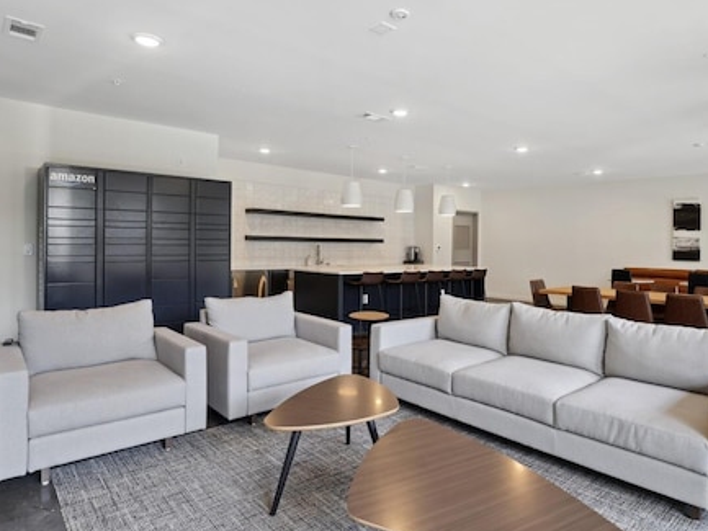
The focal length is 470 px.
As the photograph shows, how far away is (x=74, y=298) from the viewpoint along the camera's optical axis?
5031 millimetres

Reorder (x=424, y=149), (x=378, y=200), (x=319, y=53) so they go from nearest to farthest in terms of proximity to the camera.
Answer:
(x=319, y=53) < (x=424, y=149) < (x=378, y=200)

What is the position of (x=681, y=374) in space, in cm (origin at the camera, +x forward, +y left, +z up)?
(264, -197, -66)

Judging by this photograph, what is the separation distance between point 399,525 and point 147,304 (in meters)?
2.77

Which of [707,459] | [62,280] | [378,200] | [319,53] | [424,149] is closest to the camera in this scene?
[707,459]

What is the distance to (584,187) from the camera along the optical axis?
939 cm

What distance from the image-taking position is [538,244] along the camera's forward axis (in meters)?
10.2

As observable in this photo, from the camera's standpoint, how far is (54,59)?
3.83m

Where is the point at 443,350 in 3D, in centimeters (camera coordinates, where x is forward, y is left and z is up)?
(374, -74, -67)

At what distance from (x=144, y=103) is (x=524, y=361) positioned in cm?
431

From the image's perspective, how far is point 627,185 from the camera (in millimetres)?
8757

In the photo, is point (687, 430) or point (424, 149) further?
point (424, 149)

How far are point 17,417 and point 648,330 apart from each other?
3.62 m

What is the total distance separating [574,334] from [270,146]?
5.03 m

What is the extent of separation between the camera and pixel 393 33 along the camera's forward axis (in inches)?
119

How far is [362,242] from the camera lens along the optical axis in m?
9.78

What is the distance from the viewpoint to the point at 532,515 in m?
1.56

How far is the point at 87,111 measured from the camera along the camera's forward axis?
5.35m

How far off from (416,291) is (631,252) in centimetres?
463

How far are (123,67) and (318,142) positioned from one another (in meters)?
2.86

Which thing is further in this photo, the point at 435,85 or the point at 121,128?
the point at 121,128

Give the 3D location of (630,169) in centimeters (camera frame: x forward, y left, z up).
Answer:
(755, -481, 168)
